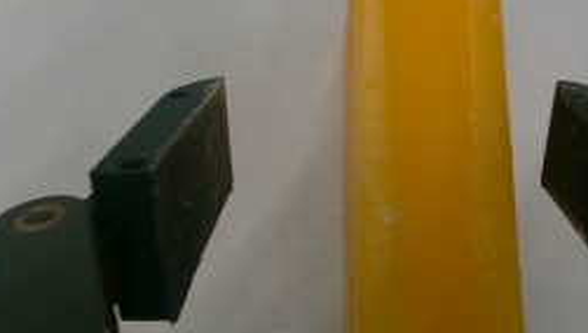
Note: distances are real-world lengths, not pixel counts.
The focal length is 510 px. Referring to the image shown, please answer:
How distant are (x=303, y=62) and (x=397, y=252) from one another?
0.094 m

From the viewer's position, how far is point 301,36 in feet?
0.557

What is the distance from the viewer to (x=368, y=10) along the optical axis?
0.325 feet

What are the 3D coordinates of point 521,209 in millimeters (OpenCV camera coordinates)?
(71, 14, 153)

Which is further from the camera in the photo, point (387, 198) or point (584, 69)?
point (584, 69)

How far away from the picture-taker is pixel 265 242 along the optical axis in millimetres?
160

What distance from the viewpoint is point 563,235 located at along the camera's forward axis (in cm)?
15.0

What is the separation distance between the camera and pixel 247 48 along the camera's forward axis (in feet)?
0.561

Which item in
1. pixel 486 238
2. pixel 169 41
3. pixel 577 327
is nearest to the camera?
pixel 486 238

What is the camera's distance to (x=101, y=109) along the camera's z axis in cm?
17.2

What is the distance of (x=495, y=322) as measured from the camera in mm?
86

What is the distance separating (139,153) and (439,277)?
0.176 ft

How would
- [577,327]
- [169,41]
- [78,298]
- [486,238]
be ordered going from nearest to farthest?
[78,298], [486,238], [577,327], [169,41]

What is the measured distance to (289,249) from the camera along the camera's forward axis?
6.27 inches

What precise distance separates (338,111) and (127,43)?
74 millimetres

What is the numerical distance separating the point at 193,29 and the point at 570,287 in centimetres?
14.6

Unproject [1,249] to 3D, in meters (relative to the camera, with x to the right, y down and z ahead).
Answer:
(-0.038, 0.011, 0.072)

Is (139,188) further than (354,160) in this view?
No

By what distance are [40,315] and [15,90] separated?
13.8cm

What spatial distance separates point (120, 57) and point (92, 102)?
17mm

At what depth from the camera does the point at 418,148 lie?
9.2cm

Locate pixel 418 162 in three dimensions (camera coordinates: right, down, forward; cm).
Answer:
(2.3, -0.1, 9.2)
